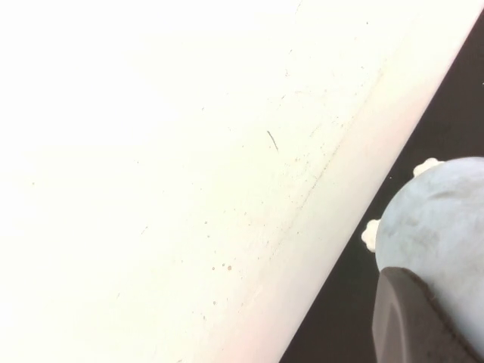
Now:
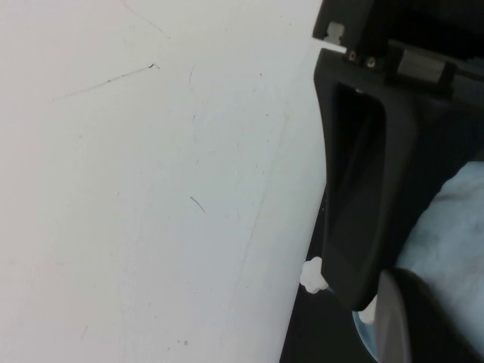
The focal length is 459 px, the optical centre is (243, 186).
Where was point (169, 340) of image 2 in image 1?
[215, 261]
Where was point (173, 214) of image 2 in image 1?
[247, 142]
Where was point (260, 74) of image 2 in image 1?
[366, 20]
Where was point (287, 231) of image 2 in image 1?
[350, 189]
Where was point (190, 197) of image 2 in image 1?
[267, 130]
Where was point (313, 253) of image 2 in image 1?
[369, 217]
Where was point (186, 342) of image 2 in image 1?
[230, 267]
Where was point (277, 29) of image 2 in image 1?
out of view
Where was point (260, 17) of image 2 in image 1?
out of view
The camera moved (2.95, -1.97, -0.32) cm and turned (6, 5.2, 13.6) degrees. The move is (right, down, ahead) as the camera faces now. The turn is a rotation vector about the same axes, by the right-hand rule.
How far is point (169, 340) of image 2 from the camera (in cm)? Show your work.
In image 1: (215, 261)
Lens distortion: small
Corrected for the turn = (215, 261) rotated by (-6, -5.2, -13.6) degrees = (197, 321)
Shift in x = 197 - 169 = 28 px
Pixels from centre = 197 - 243 = -46 px
Depth = (focal length · move right - pixels from centre · move ahead) / shift = (459 · 2.95 - (-46) · (-0.32)) / 28 = (1354.05 - 14.72) / 28 = 1339.33 / 28 = 47.8 cm
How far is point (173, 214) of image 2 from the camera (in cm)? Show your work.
In image 1: (247, 142)
Lens distortion: small
Corrected for the turn = (247, 142) rotated by (-6, -5.2, -13.6) degrees = (201, 195)
Shift in x = 201 - 173 = 28 px
Pixels from centre = 201 - 243 = -42 px
Depth = (focal length · move right - pixels from centre · move ahead) / shift = (459 · 2.95 - (-42) · (-0.32)) / 28 = (1354.05 - 13.44) / 28 = 1340.61 / 28 = 47.9 cm
